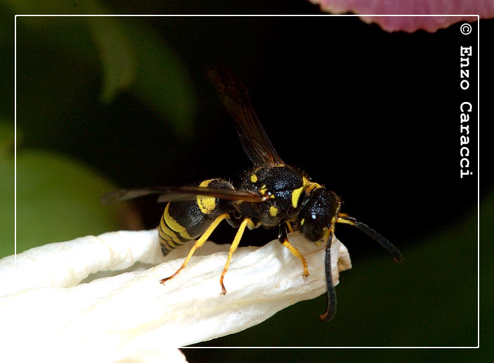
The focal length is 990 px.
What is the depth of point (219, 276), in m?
0.052
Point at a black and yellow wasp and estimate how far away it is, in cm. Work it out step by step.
Position in the image: (251, 198)
Edge pixels: (108, 193), (402, 258)
Span in pixels = √((402 - 108)² + (258 - 193)²) = 301 px
Physical span ≈ 1.7 cm
Depth = focal length × physical span / span in pixels = 990 × 1.7 / 301 = 5.6 cm
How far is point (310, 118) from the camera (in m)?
0.061
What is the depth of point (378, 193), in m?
0.062
